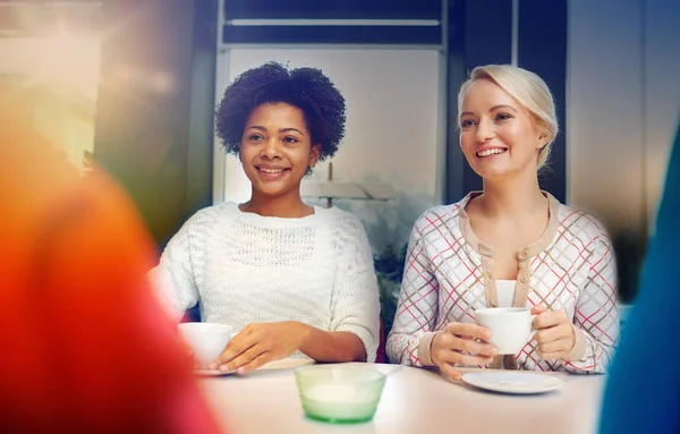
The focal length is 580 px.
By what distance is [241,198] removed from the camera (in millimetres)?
1312

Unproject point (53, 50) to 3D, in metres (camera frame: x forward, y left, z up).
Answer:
(1.38, 0.68, 0.39)

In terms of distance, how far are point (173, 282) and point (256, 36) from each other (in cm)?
57

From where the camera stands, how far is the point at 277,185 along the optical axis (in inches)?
50.2

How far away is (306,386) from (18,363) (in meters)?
0.37

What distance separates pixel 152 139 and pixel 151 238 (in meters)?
0.23

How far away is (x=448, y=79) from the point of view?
125 cm

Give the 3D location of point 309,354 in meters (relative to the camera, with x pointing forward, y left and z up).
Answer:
(1.04, 0.05, -0.24)

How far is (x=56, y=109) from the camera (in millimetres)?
1338

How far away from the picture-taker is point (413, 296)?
44.2 inches

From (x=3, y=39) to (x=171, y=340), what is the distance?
1.37 m

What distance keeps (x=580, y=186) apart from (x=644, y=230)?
150mm

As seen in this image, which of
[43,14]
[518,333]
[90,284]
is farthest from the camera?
[43,14]

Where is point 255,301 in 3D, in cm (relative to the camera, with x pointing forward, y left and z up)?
(122, 18, -18)

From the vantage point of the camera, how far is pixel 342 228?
1.26 m

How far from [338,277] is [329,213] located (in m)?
0.15

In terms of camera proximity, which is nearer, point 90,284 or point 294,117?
point 90,284

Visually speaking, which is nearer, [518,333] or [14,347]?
[14,347]

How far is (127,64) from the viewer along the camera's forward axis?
4.48ft

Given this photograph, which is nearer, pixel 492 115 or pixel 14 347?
pixel 14 347

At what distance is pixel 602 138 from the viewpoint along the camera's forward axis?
122 centimetres

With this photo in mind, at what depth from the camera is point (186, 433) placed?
0.36 m

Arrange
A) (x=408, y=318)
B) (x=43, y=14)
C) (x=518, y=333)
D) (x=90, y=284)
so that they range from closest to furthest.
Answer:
(x=90, y=284), (x=518, y=333), (x=408, y=318), (x=43, y=14)
